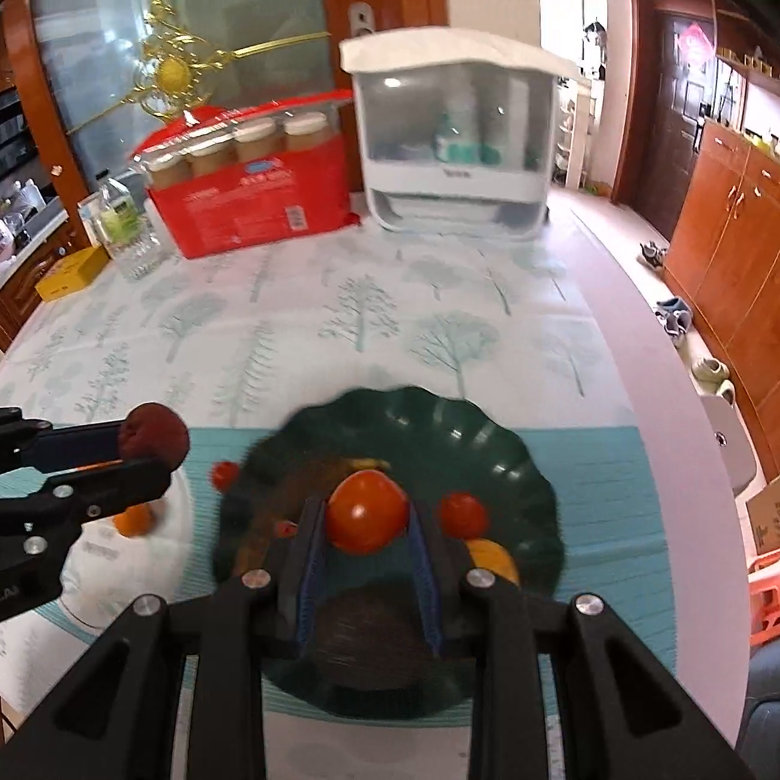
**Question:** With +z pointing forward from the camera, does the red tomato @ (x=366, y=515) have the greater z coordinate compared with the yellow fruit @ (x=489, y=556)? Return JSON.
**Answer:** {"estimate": "no"}

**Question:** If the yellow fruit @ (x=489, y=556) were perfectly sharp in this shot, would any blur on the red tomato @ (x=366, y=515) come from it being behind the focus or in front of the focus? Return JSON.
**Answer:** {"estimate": "in front of the focus"}

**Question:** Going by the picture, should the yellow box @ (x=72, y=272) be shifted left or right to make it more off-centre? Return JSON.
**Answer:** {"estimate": "left"}

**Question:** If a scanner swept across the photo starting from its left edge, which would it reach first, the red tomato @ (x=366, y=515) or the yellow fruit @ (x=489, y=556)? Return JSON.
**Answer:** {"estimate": "the red tomato"}

